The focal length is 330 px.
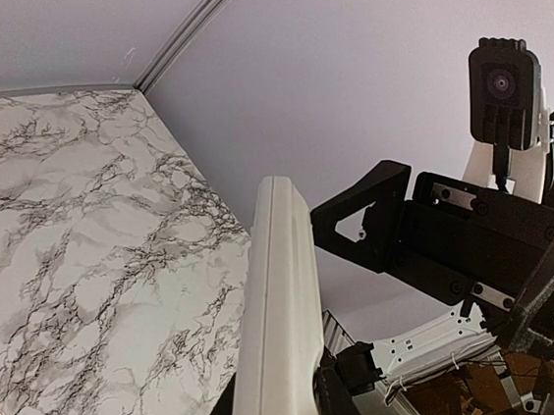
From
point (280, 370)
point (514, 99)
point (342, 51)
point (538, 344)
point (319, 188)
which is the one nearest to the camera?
point (280, 370)

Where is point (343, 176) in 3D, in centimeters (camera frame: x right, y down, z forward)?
(13.7, -6.5, 67.6)

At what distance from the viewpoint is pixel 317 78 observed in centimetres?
63.6

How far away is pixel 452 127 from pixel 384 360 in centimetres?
45.1

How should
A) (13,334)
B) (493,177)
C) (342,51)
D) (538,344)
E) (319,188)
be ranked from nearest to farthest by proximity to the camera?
(538,344) → (493,177) → (13,334) → (342,51) → (319,188)

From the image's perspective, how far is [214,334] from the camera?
49.3 cm

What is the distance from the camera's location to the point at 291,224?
0.110 meters

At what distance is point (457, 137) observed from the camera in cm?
57.6

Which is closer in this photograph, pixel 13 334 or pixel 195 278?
pixel 13 334

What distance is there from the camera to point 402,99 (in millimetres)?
593

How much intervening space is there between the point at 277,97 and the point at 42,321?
585 mm

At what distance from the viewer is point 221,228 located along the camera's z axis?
26.51 inches

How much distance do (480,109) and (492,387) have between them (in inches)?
98.02

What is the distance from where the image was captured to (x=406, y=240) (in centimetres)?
18.9

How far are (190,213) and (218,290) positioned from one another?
16.1cm

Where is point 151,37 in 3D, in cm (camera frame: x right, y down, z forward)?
(-27.8, -37.7, 63.5)

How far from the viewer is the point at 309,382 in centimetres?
7.2

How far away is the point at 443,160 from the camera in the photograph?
1.962ft

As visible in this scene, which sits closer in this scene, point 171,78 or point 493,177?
point 493,177

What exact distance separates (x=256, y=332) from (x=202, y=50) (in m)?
0.754

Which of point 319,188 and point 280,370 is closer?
point 280,370

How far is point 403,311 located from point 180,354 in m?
0.526

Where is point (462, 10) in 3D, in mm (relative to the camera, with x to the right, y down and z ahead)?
(358, -386, 498)
